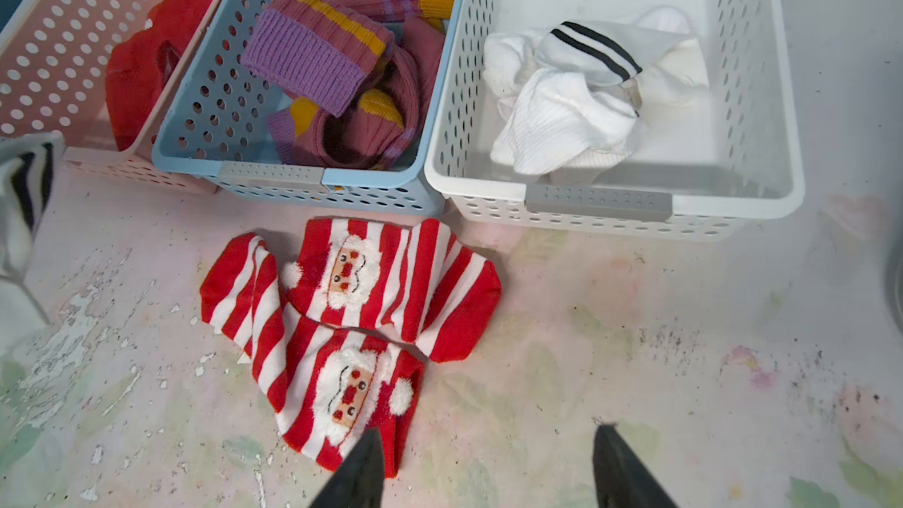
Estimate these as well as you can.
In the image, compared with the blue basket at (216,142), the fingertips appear lower.
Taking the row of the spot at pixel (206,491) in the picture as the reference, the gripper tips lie above it.
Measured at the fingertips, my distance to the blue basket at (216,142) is 34.3 centimetres.
